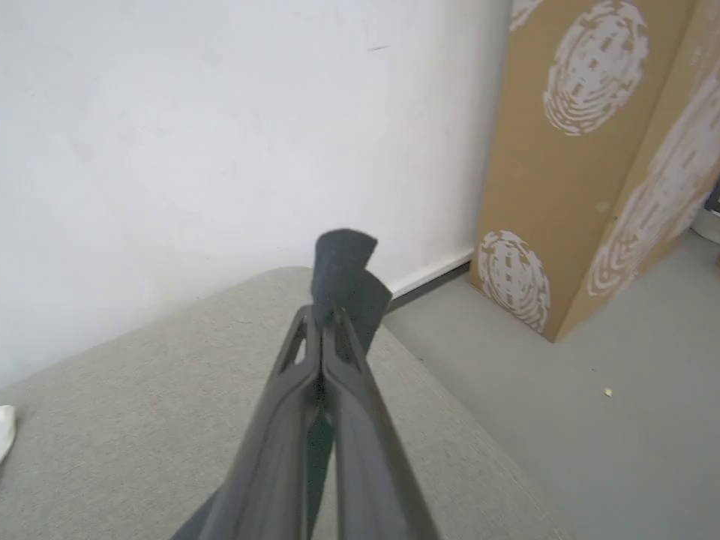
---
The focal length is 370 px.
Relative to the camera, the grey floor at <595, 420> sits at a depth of 0.67 m.
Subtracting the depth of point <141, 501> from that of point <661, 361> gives 0.46 m.
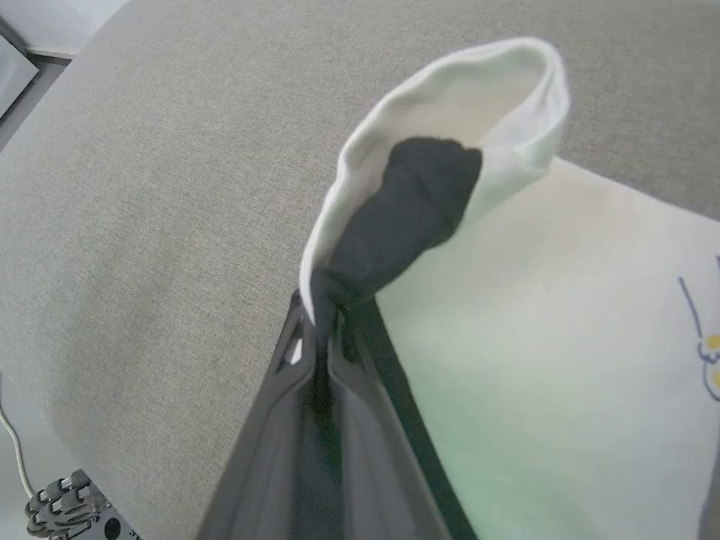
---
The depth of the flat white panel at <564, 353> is 0.18 m.
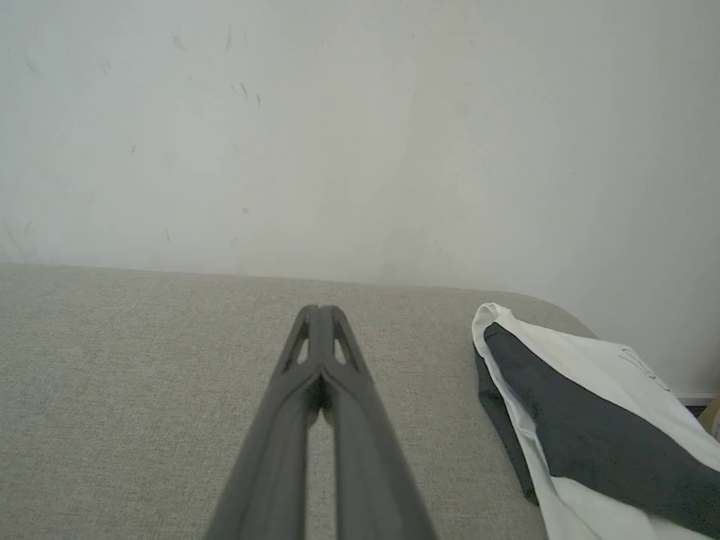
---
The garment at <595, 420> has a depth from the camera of 0.25 m.
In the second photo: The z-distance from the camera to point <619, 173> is 0.20 m.
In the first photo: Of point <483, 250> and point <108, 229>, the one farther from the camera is point <483, 250>.
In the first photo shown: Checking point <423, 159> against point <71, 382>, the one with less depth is point <71, 382>.
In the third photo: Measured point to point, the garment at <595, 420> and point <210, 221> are 0.50 m apart.
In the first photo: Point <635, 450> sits 0.63 m from the camera.
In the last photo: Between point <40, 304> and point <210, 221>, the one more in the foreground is point <40, 304>.
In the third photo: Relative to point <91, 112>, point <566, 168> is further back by 0.08 m.
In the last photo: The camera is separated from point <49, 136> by 0.46 m.
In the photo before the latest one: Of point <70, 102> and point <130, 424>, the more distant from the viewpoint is point <70, 102>.
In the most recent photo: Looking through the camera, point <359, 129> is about 0.49 m away.
